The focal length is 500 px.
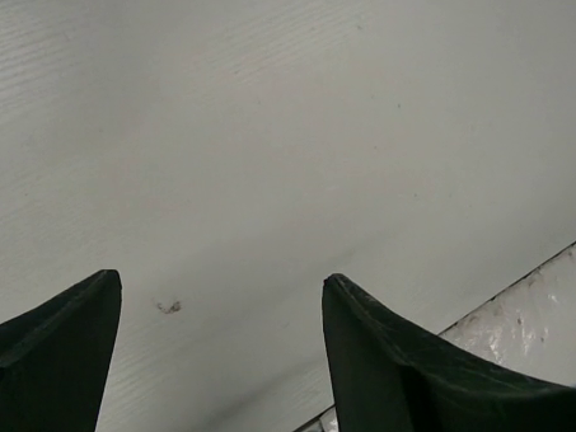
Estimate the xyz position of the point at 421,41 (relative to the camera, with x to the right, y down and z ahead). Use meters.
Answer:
(0.105, -0.139, 0.410)

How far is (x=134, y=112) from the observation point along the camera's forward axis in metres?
0.323

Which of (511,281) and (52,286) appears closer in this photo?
(52,286)

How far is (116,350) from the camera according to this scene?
0.330 meters

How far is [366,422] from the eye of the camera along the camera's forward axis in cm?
9.7

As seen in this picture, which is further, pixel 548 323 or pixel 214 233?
pixel 548 323

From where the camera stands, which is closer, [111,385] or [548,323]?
[111,385]

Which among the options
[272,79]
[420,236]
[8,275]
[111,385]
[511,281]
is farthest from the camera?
[511,281]

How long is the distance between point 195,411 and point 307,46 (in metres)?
0.281

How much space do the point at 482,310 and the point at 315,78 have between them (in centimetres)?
25.5

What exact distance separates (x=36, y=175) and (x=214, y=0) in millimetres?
168

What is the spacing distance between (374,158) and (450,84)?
0.094m

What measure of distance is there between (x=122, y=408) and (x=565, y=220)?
427mm

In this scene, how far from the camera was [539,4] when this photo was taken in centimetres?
45.7

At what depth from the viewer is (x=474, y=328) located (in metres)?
0.457

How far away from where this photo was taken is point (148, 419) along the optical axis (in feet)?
1.124

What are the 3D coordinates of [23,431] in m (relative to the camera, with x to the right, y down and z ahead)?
(-0.045, 0.037, 0.079)

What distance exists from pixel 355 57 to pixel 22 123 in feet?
0.798

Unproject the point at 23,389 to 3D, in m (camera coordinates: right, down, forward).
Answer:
(-0.045, 0.029, 0.079)

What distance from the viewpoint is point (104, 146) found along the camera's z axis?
31.7 cm

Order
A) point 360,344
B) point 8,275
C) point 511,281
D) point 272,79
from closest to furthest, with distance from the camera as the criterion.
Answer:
point 360,344 → point 8,275 → point 272,79 → point 511,281

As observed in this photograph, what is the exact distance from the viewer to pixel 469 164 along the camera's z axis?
0.440 meters

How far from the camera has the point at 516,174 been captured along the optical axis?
0.463 meters
